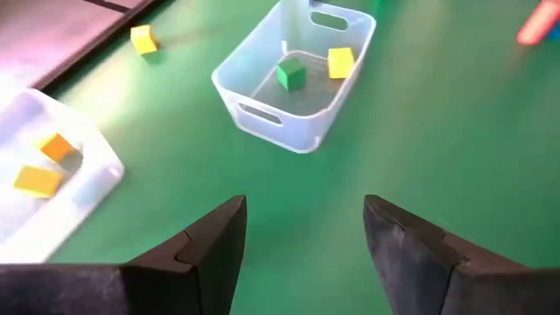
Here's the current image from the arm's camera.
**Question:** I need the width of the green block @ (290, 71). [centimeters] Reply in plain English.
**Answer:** The green block @ (290, 71) measures 4.5 cm across.

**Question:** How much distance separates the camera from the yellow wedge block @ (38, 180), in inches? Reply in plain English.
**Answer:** Measured from the camera, the yellow wedge block @ (38, 180) is 13.4 in away.

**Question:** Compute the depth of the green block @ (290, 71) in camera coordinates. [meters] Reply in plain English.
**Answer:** In camera coordinates, the green block @ (290, 71) has a depth of 0.380 m.

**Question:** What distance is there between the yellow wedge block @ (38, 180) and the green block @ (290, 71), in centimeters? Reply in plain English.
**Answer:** As the crow flies, the yellow wedge block @ (38, 180) to the green block @ (290, 71) is 34.2 cm.

